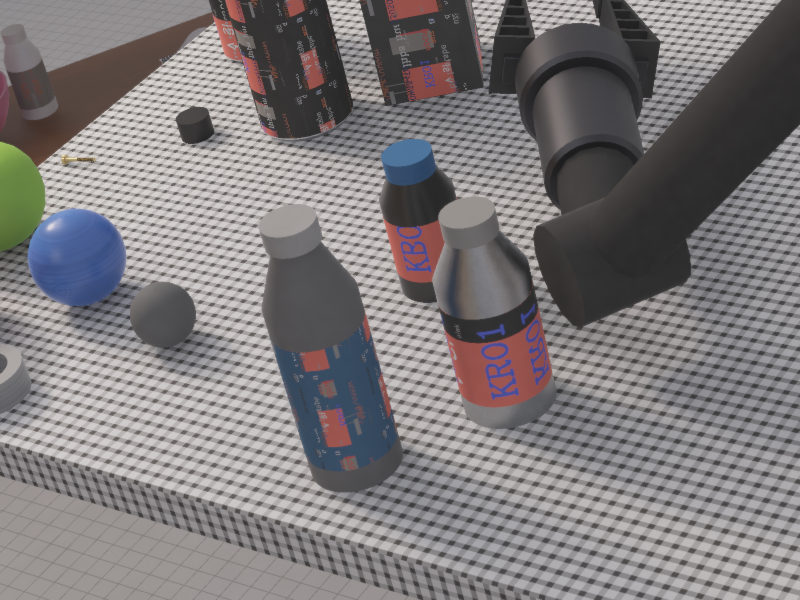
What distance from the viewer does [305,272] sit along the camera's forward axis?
1079 millimetres

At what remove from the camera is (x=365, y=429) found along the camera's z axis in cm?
112.6

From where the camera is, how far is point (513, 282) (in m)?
1.118

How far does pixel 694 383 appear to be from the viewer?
3.803ft

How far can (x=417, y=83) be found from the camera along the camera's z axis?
147.7 centimetres

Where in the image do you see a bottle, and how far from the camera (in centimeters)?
[326, 356], 109.5 centimeters

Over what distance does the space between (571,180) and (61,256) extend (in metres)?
0.330

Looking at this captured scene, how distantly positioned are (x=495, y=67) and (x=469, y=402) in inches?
9.81

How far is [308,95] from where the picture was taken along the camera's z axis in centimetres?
145.0

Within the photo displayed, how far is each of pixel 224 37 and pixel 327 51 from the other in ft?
0.516

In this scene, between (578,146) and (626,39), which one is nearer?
(578,146)

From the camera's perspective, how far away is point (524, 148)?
4.597 feet

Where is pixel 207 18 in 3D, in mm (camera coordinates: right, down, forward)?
(-254, -371, 2829)

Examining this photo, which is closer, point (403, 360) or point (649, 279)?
point (649, 279)

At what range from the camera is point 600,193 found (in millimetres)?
1173

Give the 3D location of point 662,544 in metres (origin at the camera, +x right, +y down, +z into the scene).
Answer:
(0.130, 0.121, 1.059)

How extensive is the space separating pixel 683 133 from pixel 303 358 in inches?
8.83

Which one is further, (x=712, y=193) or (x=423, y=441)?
(x=423, y=441)
